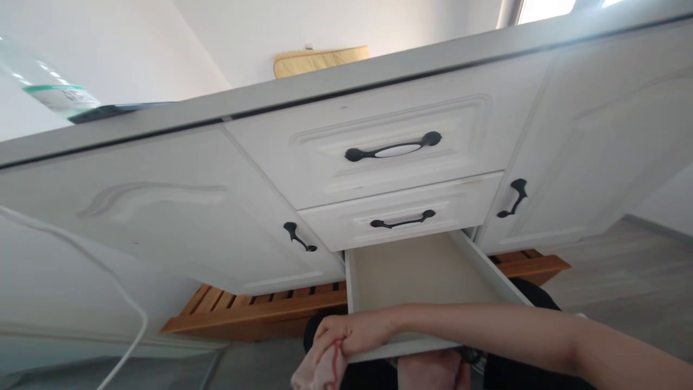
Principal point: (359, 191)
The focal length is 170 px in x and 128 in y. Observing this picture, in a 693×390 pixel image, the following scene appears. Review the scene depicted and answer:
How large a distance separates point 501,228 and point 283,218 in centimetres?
54.5

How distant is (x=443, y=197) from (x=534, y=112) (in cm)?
20.5

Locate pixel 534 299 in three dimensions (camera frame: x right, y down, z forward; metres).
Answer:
(0.544, 0.445, 0.524)

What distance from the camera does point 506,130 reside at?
24.7 centimetres

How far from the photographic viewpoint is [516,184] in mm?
326

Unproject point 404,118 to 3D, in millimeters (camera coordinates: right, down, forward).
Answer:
(57, -127, 216)

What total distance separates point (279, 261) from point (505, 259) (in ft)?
2.47

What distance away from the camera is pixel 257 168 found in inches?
9.76

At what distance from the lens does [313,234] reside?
0.38 meters

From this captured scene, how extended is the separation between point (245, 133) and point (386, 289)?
0.69 metres

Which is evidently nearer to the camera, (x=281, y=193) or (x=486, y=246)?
(x=281, y=193)

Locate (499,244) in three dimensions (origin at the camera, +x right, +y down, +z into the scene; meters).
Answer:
(0.415, 0.206, 0.504)

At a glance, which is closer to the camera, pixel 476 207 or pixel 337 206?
pixel 337 206

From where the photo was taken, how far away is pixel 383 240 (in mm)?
422

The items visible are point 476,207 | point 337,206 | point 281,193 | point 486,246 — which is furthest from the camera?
point 486,246

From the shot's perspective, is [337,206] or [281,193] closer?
[281,193]

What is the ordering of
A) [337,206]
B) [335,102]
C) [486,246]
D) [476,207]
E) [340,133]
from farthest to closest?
[486,246] > [476,207] > [337,206] > [340,133] > [335,102]

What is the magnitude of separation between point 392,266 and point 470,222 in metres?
0.36

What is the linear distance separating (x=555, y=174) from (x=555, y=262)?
0.47 metres

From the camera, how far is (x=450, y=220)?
39.9cm

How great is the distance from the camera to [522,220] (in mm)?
428

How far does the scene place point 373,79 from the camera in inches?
6.85

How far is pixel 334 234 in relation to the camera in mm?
381
